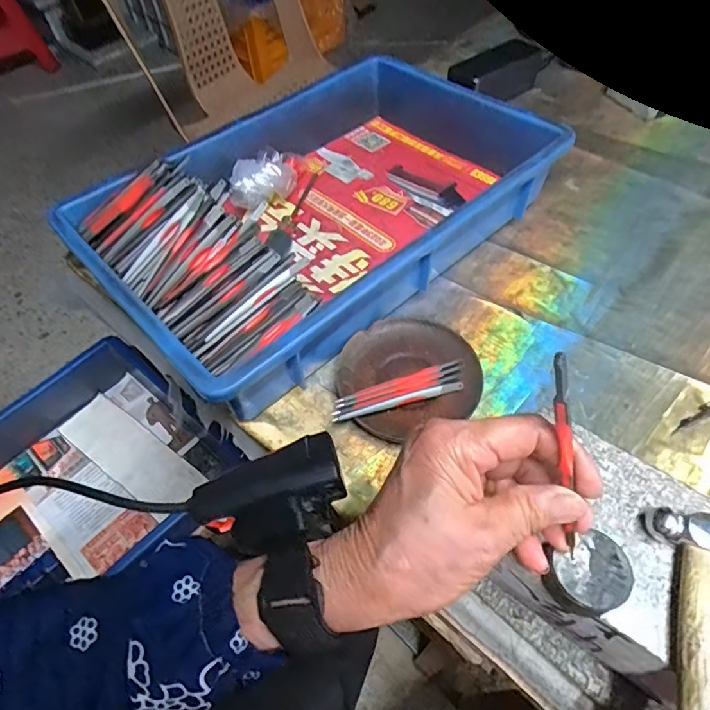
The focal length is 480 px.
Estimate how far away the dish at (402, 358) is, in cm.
39.3
